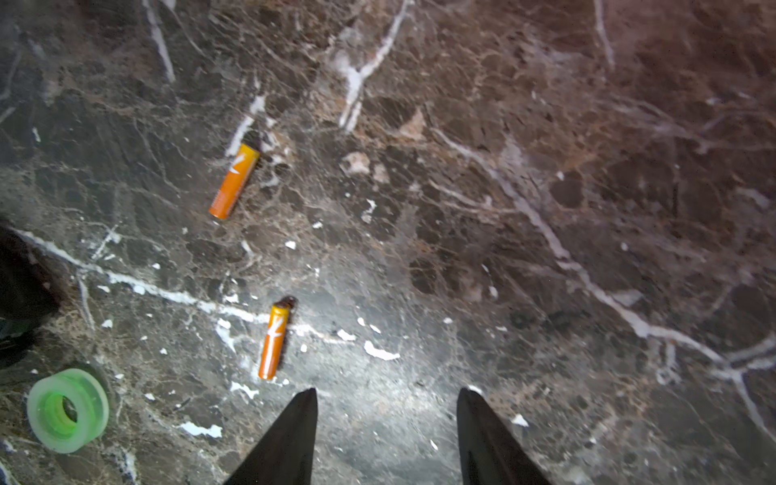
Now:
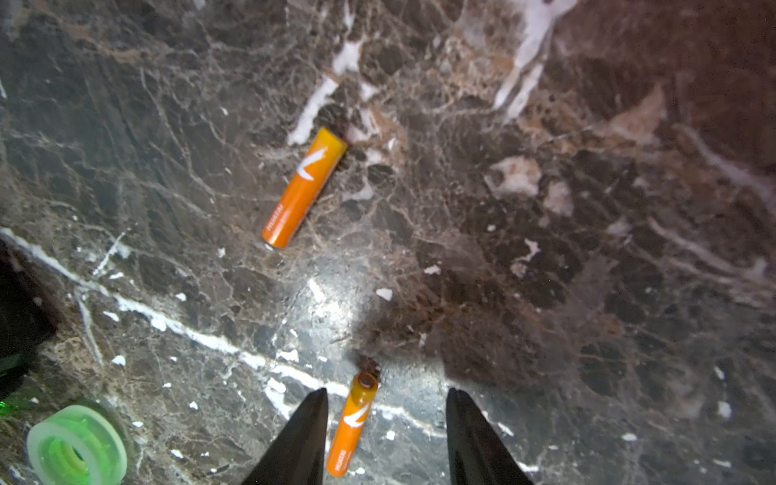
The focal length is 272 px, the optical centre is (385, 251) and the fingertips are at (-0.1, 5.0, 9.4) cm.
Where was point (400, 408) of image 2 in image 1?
[307, 325]
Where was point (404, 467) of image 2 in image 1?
[315, 372]
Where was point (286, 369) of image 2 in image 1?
[230, 309]
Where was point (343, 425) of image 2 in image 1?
[267, 337]
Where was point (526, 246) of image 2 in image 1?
[368, 204]
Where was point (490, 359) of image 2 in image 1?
[359, 280]
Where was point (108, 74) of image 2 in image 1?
[112, 123]
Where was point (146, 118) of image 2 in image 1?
[136, 147]
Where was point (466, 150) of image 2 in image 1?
[328, 150]
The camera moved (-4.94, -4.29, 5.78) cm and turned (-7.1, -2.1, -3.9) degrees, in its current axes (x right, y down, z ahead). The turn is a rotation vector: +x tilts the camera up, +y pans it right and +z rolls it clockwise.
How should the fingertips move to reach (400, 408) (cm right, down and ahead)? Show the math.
Same point in image 1: (307, 325)
Lens distortion: small
With the camera's turn undone = (307, 325) rotated by (7.1, 2.1, 3.9) degrees = (316, 284)
Shift in y = 284 - 408 = -124 px
Pixels from centre = 284 - 251 = 33 px
Depth = (focal length · move down - pixels from centre · move ahead) / shift = (272 · (-4.29) - 33 · 5.78) / (-124) = (-1166.88 - 190.74) / (-124) = -1357.62 / (-124) = 10.9 cm
Right of the camera ≈ 0.6 cm
Down from the camera ≈ 5.8 cm
Offset = (right, down, depth) - fingertips = (0.6, 5.8, 10.9) - (-0.1, 5.0, 9.4) = (0.7, 0.8, 1.5) cm
Would closing now pinch that exact spot? maybe
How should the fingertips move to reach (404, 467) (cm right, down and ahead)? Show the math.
Same point in image 1: (315, 372)
Lens distortion: small
With the camera's turn undone = (315, 372) rotated by (7.1, 2.1, 3.9) degrees = (322, 328)
Shift in y = 328 - 467 = -139 px
Pixels from centre = 328 - 251 = 77 px
Depth = (focal length · move down - pixels from centre · move ahead) / shift = (272 · (-4.29) - 77 · 5.78) / (-139) = (-1166.88 - 445.06) / (-139) = -1611.94 / (-139) = 11.6 cm
Right of the camera ≈ 0.8 cm
Down from the camera ≈ 8.6 cm
Offset = (right, down, depth) - fingertips = (0.8, 8.6, 11.6) - (-0.1, 5.0, 9.4) = (0.9, 3.6, 2.2) cm
Would closing now pinch that exact spot? no
